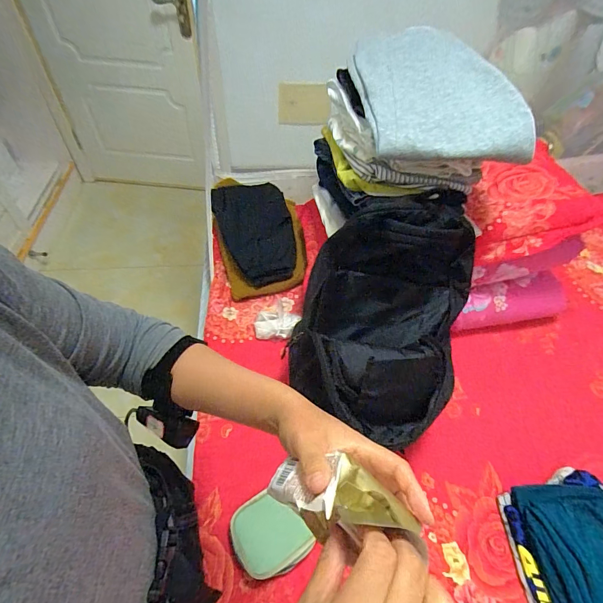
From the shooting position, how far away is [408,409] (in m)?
0.598

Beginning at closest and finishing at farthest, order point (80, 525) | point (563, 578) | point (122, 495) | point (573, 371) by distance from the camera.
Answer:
point (80, 525) < point (122, 495) < point (563, 578) < point (573, 371)

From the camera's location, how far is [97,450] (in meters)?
0.258

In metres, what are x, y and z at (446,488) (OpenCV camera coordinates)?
(0.302, 0.389, 0.728)

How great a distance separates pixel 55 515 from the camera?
0.219 metres

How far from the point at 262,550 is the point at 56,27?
2.210 metres

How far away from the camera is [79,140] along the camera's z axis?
1948mm

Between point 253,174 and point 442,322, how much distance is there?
34.10 inches

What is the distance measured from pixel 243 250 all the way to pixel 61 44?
5.064ft

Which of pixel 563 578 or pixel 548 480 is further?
pixel 548 480

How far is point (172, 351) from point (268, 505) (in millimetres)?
433

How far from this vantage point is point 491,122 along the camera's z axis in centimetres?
61.0

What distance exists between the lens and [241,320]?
37.52 inches

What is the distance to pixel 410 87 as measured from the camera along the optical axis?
2.196ft

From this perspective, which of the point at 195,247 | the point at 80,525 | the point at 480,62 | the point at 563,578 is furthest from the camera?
the point at 195,247

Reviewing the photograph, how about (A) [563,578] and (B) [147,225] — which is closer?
(A) [563,578]

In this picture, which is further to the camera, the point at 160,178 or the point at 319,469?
the point at 160,178

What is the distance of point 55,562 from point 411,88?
0.801m

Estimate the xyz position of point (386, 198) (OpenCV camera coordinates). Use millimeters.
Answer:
(166, -202, 683)

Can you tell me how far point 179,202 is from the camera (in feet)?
6.749

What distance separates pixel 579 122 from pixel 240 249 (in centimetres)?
203.0

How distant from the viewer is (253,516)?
647 millimetres

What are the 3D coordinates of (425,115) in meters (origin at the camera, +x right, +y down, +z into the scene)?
(0.213, -0.319, 0.600)
